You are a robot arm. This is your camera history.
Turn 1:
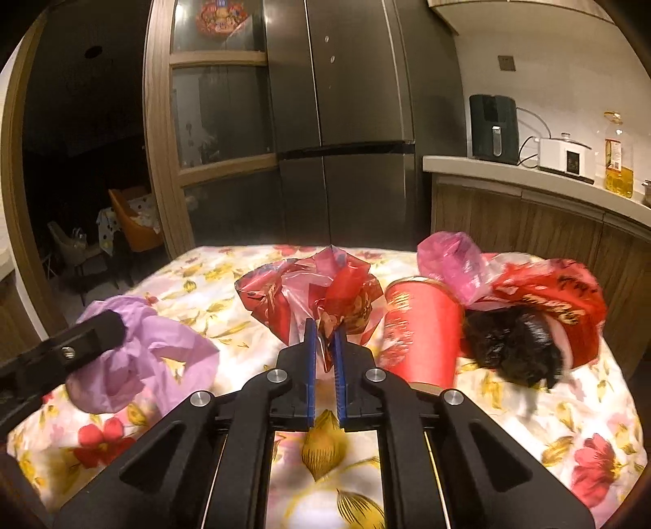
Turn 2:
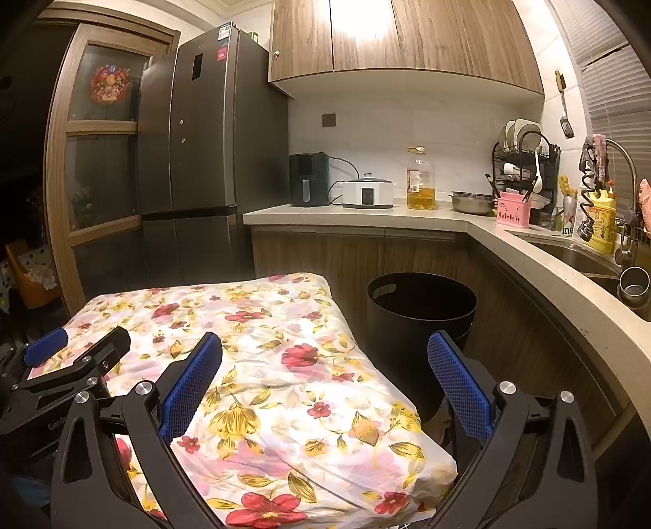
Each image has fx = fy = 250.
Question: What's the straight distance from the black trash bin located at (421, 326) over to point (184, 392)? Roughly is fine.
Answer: Best guess: 35 centimeters.

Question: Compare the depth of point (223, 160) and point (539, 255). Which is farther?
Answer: Point (223, 160) is deeper.

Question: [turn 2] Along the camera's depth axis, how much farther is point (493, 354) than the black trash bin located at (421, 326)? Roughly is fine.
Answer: 19 centimeters behind.

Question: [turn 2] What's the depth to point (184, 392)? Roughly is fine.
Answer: It's 7 centimeters away.

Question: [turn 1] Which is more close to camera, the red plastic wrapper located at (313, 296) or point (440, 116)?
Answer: The red plastic wrapper located at (313, 296), by the look of it.

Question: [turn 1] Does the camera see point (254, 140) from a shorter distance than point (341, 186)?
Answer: No.

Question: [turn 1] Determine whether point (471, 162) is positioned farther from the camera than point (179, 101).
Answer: No.

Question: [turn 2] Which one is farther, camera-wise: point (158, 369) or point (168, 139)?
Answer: It's point (168, 139).

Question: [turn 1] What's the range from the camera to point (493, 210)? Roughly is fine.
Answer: 64 centimeters.

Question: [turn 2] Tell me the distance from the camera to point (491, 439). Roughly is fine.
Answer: Around 5 centimeters.

